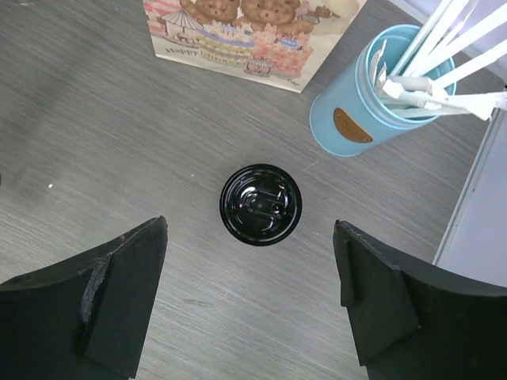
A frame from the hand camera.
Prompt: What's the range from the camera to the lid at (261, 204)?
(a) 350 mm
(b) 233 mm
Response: a

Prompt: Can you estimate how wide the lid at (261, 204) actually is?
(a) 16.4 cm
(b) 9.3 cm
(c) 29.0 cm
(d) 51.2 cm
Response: b

